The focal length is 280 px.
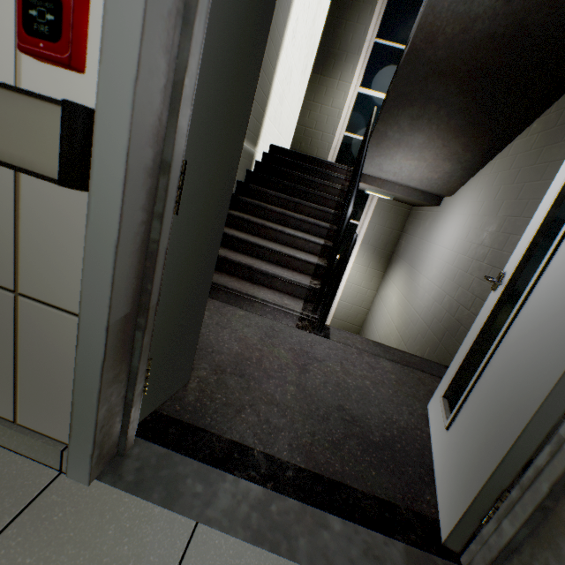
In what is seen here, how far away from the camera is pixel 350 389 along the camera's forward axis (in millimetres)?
1920

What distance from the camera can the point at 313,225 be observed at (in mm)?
3475

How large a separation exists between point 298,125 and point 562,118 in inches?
184

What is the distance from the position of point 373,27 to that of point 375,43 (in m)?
0.27

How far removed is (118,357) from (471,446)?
1433 millimetres

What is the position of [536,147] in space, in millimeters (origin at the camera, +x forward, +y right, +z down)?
(2762, 2481, -1316)

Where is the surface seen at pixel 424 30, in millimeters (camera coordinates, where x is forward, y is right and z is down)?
(2527, 1268, -2255)

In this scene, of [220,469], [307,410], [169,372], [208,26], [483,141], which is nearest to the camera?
[208,26]

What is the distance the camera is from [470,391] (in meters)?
1.43

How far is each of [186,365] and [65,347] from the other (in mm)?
656

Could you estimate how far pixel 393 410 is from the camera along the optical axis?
6.06 ft

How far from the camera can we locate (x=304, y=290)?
9.09ft

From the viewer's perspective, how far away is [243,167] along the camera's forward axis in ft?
12.5

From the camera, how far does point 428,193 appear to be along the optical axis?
470 centimetres

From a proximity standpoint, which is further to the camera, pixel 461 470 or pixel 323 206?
pixel 323 206

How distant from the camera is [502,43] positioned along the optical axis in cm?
243

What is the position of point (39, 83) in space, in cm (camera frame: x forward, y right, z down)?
(66, -57, -46)

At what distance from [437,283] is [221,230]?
354 centimetres

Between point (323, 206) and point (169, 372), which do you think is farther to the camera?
point (323, 206)

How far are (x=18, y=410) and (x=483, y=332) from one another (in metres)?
2.15

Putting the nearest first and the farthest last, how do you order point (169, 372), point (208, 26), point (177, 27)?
point (177, 27) < point (208, 26) < point (169, 372)

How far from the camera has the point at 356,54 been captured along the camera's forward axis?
569 centimetres

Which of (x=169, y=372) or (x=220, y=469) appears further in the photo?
(x=169, y=372)
